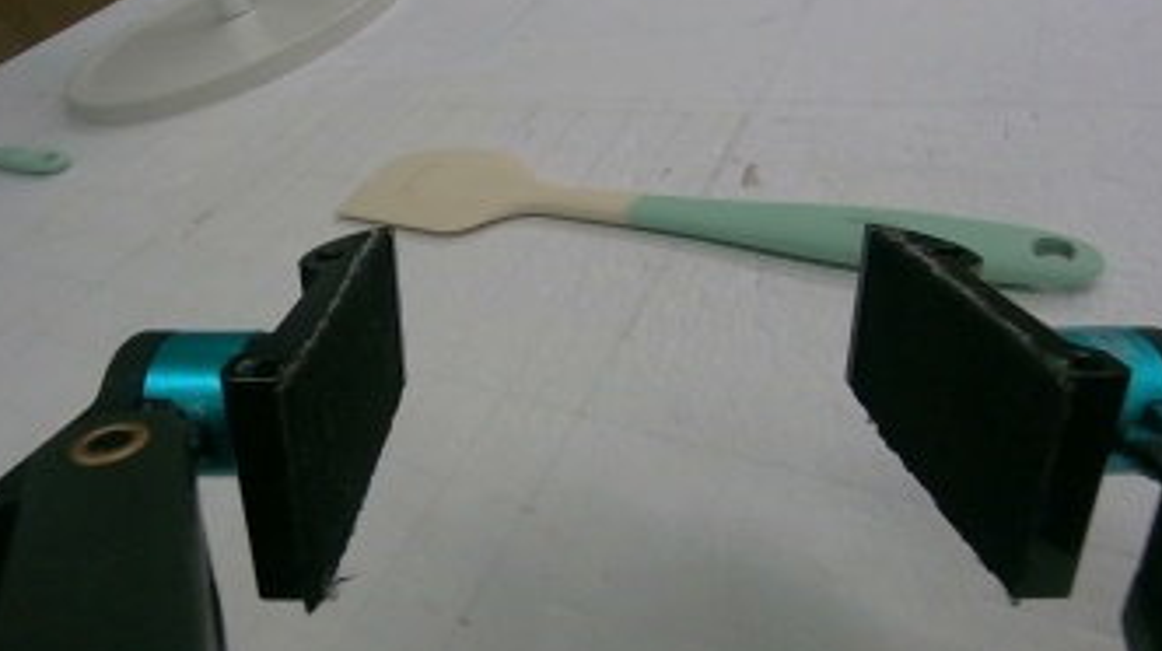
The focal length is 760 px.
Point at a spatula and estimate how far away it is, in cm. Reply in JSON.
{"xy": [442, 190], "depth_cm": 24.9}
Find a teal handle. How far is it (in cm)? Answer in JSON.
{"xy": [813, 232], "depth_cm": 17.9}
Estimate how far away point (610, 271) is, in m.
0.20
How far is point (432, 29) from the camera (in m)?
0.37
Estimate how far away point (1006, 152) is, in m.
0.19
